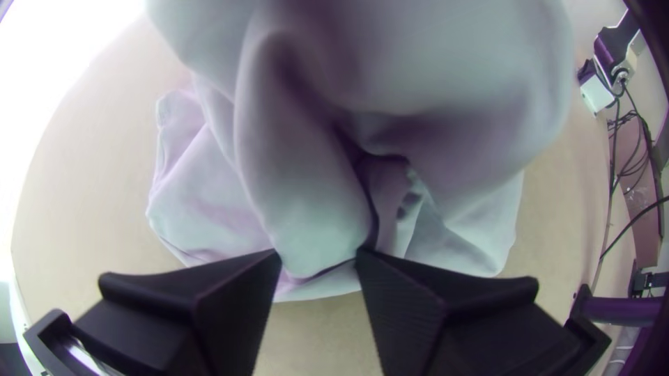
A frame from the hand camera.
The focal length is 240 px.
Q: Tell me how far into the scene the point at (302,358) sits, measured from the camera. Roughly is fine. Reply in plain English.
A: Relative to the camera, the point at (302,358) sits at a depth of 13 cm.
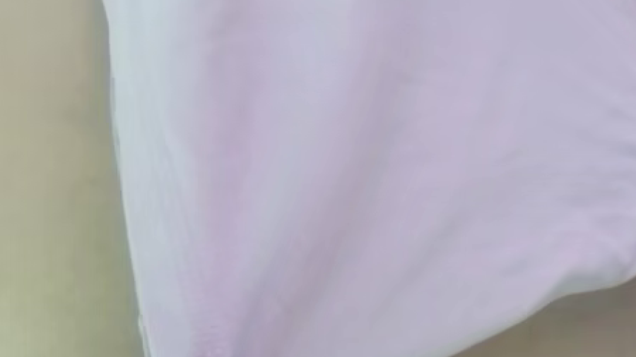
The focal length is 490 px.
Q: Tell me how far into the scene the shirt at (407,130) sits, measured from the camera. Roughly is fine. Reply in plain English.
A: Relative to the camera, the shirt at (407,130) sits at a depth of 25 cm.
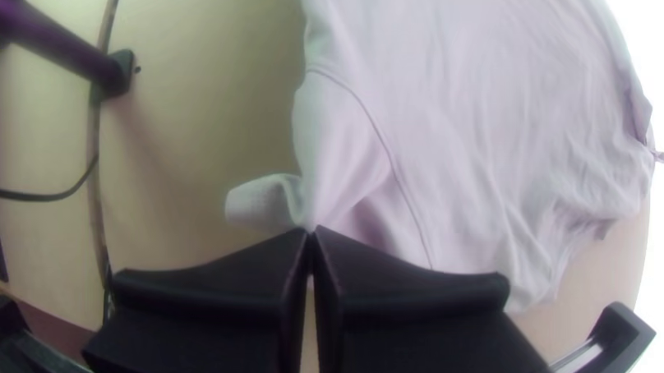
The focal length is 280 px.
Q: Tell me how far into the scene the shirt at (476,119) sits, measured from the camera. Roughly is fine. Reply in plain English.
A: Relative to the camera, the shirt at (476,119) sits at a depth of 20 cm.
